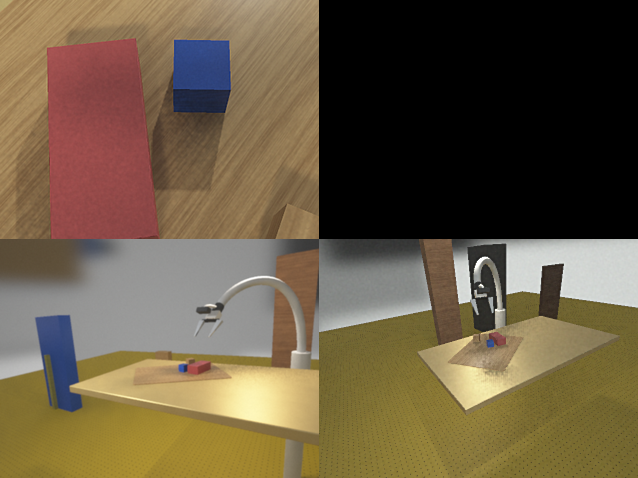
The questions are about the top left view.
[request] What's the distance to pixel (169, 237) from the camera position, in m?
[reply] ~0.248 m
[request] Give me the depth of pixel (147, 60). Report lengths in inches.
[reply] ~11.5 in
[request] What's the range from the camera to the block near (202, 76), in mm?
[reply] ~250 mm
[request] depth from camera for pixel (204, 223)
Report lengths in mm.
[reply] ~250 mm
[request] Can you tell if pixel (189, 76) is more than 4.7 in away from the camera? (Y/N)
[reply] Y
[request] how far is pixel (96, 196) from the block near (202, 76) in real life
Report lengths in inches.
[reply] ~3.5 in
